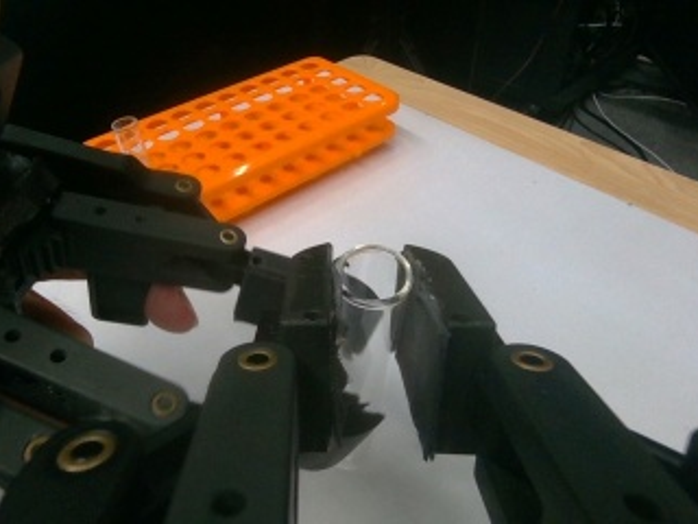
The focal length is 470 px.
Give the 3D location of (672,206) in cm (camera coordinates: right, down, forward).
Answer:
(25.9, -4.5, 39.4)

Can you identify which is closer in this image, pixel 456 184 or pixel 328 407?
pixel 328 407

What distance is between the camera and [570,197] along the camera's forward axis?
0.372 meters

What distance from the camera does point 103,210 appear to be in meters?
0.118

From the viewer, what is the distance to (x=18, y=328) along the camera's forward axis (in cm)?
8.6

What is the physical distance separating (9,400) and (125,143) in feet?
1.018

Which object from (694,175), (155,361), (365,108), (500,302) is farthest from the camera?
(694,175)

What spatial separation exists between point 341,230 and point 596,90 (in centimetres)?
176.2

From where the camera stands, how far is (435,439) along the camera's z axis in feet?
0.267

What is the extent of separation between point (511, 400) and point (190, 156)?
330 mm

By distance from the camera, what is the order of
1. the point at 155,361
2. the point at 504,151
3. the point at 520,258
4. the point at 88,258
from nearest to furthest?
the point at 88,258 < the point at 155,361 < the point at 520,258 < the point at 504,151

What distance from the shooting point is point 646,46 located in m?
1.775

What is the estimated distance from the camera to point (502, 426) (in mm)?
65

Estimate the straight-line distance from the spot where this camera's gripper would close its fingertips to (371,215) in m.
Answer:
0.255

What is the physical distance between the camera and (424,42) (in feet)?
4.913

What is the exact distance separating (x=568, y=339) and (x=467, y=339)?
235 millimetres

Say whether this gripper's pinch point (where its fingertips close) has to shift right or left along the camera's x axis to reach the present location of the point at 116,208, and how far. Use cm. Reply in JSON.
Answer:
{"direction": "left", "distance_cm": 6.3}

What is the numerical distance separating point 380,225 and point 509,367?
28.9 cm

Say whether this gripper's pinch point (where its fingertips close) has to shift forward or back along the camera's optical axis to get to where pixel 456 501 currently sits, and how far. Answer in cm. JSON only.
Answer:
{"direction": "forward", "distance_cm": 10.7}

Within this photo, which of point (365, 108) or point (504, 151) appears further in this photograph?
point (504, 151)

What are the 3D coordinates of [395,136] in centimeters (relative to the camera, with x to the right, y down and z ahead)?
(4.2, -11.6, 44.0)

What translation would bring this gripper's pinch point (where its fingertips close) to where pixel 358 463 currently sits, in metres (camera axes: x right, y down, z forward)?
(0.003, 0.090, 0.119)

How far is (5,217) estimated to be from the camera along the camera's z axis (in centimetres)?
9.6

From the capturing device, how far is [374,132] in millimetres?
410

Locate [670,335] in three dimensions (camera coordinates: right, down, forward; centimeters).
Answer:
(18.4, 4.2, 28.2)

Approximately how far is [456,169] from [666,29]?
1.710 meters

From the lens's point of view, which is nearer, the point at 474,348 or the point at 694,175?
the point at 474,348
